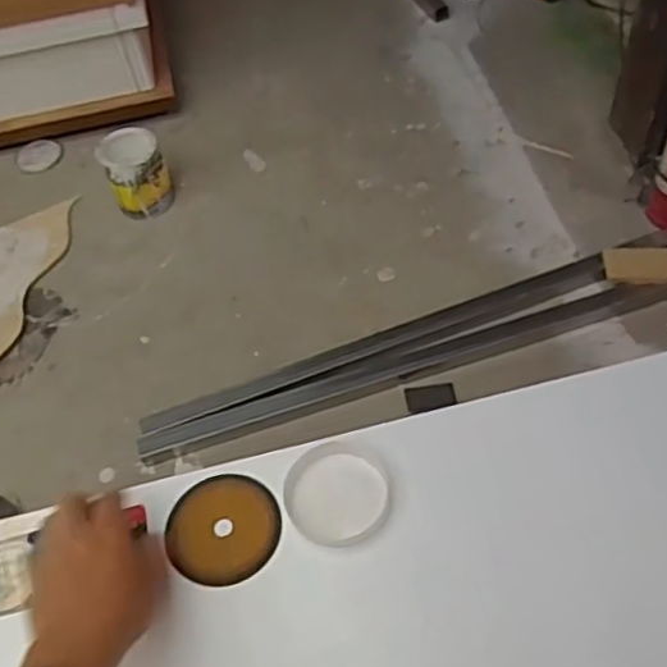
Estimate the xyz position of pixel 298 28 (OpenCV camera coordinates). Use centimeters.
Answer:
(-11.5, -101.3, 253.8)

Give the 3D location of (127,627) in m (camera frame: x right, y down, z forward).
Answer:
(-0.143, 0.205, 0.532)

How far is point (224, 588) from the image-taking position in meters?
0.63

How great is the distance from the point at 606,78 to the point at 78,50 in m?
1.55

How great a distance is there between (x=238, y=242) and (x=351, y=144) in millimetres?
478

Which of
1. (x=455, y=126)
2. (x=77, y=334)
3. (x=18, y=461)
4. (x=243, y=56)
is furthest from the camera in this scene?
(x=243, y=56)

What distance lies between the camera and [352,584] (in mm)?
631

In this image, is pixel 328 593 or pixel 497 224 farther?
pixel 497 224

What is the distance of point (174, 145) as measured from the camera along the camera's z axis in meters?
2.30

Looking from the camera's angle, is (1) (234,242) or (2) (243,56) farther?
(2) (243,56)

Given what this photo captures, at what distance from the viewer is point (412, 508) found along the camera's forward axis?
66.8cm

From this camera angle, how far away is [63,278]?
2.06 metres

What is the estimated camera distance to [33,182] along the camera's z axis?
7.616 feet

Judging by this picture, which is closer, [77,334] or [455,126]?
[77,334]

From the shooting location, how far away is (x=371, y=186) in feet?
6.96

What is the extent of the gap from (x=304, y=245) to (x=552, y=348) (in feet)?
2.24

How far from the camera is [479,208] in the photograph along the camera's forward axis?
6.828 ft

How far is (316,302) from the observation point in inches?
74.65

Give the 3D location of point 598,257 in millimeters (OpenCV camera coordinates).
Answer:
(652, -186, 1877)

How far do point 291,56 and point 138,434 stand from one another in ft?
4.54

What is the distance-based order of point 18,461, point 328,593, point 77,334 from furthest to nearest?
point 77,334
point 18,461
point 328,593

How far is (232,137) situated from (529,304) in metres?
1.02

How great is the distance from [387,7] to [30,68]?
116.8 cm
